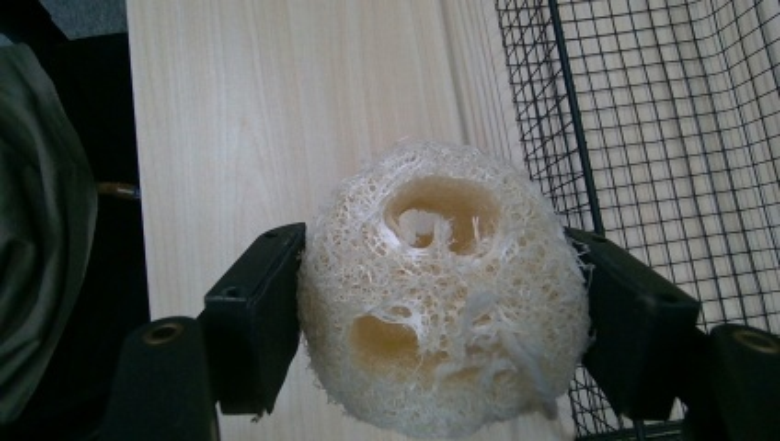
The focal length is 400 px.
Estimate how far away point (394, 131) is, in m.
0.259
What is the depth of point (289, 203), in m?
0.252
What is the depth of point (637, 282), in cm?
7.1
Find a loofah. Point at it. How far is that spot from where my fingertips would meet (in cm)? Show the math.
Where the fingertips would meet: pixel (421, 243), depth: about 11.2 cm
Loofah: pixel (442, 296), depth: about 7.4 cm
Forward = object depth - fingertip depth = 7.4 - 11.2 = -3.8 cm
Right of the fingertips: about 0.1 cm
Down from the fingertips: about 0.8 cm
Straight-line distance = sqrt(forward^2 + right^2 + down^2) = sqrt((-3.8)^2 + 0.1^2 + 0.8^2) = 3.9 cm
